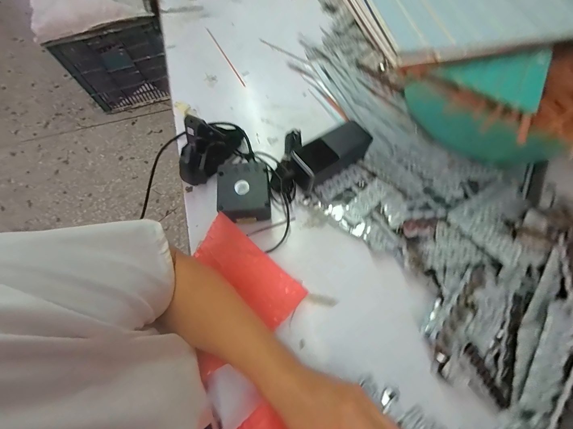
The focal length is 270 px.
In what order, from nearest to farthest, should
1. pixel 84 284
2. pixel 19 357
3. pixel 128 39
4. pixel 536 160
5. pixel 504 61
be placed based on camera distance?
pixel 19 357 < pixel 84 284 < pixel 504 61 < pixel 536 160 < pixel 128 39

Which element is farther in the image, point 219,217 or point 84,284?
point 219,217

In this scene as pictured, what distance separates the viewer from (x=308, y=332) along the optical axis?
1.195ft

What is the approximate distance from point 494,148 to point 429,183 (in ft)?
0.393

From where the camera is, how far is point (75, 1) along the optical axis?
3.517 feet

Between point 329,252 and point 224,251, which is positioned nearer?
point 224,251

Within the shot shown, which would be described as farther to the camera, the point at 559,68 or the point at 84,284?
the point at 559,68

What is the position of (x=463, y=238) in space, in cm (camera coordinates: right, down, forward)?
(23.0, 3.2, 35.6)

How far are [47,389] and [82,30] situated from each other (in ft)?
4.787

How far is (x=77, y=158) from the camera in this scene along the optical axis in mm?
1354

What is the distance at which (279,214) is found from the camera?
0.427 metres

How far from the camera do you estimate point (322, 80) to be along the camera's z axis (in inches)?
20.44

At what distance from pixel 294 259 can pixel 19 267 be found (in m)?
0.303

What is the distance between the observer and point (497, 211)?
38.8cm

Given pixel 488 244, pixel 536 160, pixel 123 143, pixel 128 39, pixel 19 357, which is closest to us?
pixel 19 357

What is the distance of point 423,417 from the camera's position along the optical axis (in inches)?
12.66

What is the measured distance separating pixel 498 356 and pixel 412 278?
0.120 metres

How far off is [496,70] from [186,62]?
522mm

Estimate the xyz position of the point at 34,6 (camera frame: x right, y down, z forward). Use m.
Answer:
(-0.947, -0.781, 1.027)

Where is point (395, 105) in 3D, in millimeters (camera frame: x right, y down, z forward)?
(196, -197, 494)

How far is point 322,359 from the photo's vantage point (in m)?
0.349

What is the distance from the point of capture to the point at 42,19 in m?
1.054

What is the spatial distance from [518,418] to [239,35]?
0.770 meters
